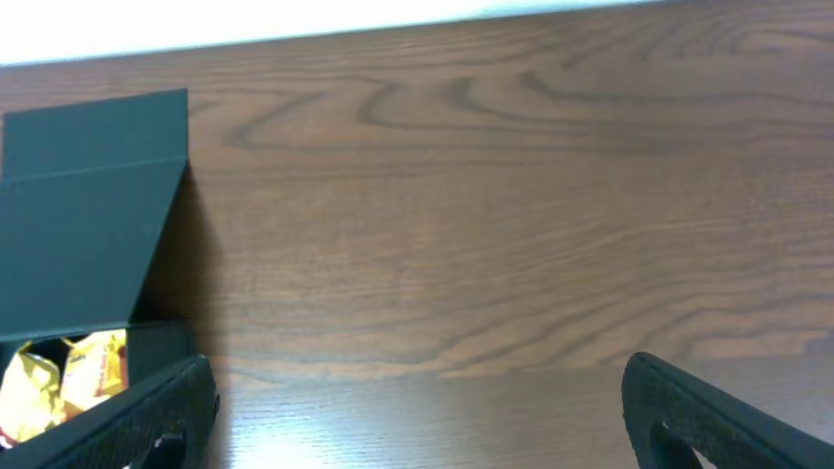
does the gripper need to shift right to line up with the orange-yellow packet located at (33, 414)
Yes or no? No
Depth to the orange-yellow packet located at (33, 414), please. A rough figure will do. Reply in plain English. Around 36 centimetres.
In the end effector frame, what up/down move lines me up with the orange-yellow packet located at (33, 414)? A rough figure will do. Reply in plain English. It's 22 centimetres down.
